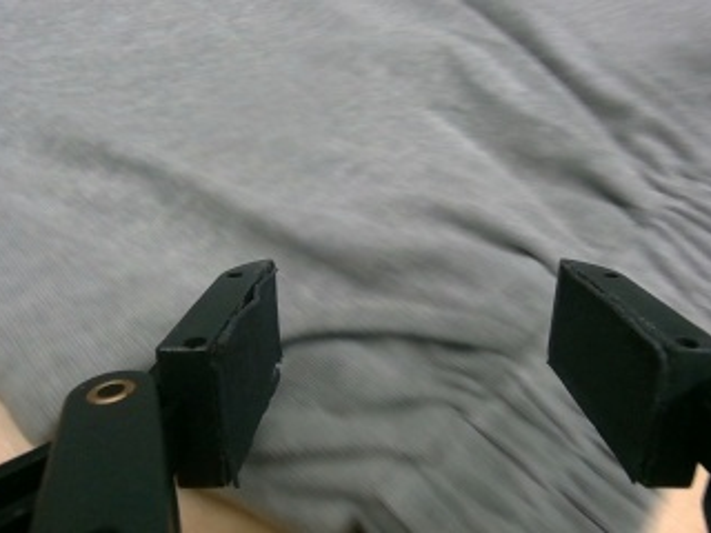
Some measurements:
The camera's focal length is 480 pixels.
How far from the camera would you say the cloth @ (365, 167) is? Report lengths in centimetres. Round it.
16 cm
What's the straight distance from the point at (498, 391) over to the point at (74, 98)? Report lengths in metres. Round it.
0.16 m
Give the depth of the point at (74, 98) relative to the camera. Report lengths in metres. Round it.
0.16 m
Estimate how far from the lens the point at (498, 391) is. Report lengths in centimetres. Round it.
11 cm
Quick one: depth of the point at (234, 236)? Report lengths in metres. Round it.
0.13 m
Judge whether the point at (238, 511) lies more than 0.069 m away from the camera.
Yes
